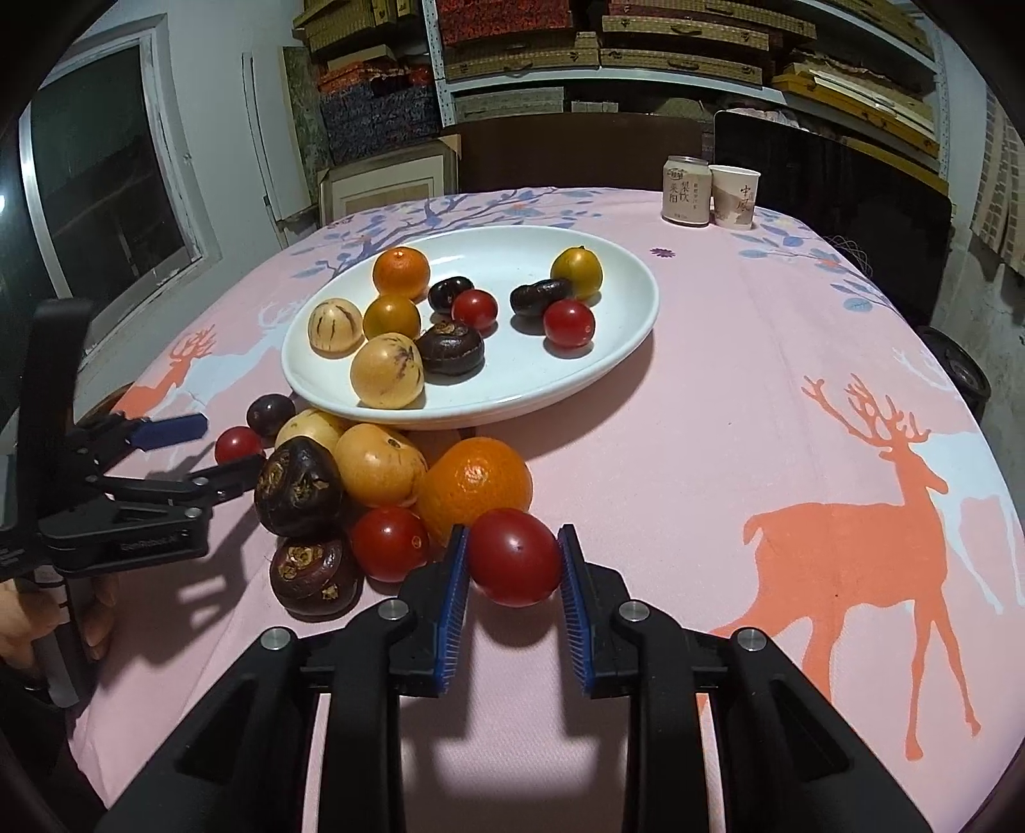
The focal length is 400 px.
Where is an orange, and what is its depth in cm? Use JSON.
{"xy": [478, 475], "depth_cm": 13.5}
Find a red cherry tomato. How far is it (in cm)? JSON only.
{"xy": [514, 559], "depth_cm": 10.2}
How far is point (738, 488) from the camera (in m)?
0.162
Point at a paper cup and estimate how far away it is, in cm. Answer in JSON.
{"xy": [735, 186], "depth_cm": 36.8}
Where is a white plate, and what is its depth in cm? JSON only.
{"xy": [521, 377], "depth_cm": 21.9}
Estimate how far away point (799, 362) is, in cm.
21.6
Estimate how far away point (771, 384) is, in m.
0.206
